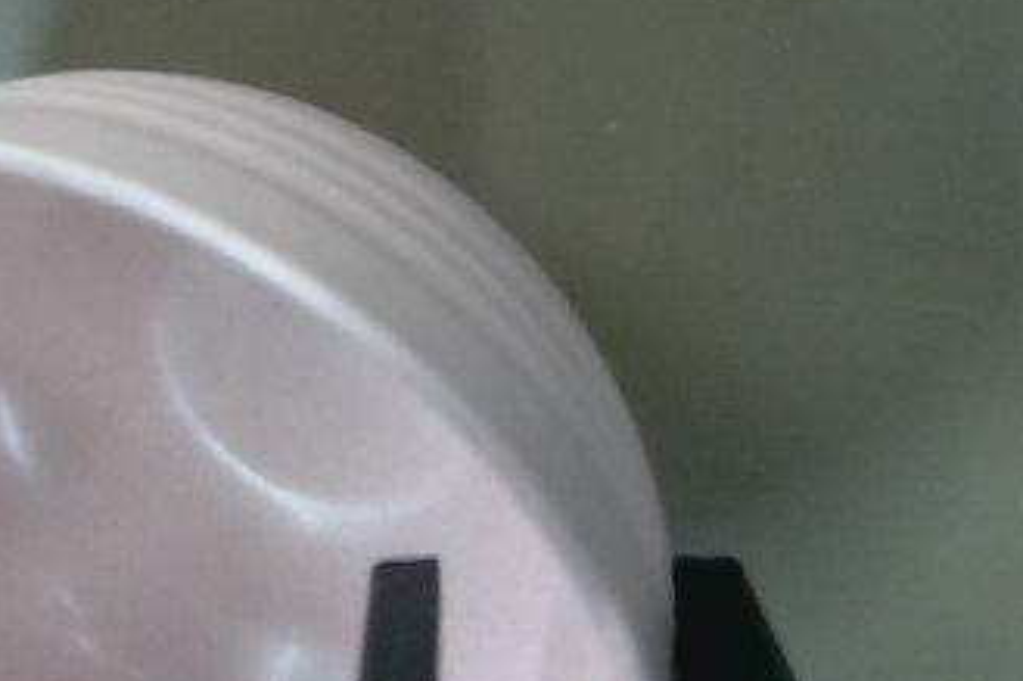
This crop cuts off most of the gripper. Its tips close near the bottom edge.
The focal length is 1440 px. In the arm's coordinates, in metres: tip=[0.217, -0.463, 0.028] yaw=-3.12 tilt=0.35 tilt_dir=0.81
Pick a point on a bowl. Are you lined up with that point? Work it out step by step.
Bowl: pixel (38, 399)
Going straight down, the gripper lands at: (565, 617)
Gap right in the image ≈ -0.071 m
Gap up in the image ≈ 0.016 m
Image right, in the arm's axes = (cos(yaw), sin(yaw)) = (cos(-3.12), sin(-3.12)) = (-1.000, -0.022)
Image up, in the arm's axes = (-sin(yaw), cos(yaw)) = (0.022, -1.000)
Move = gap right · image right + gap up · image up = -0.071 · (-1.000, -0.022) + 0.016 · (0.022, -1.000) = (0.071, -0.014) m
Target = tip + move = (0.217, -0.463) + (0.071, -0.014) = (0.288, -0.477) m
Distance to move = √(0.071² + (-0.014)²) = 0.072 m
Lined up (within 0.02 m)? 0.072 ≥ 0.02, so no
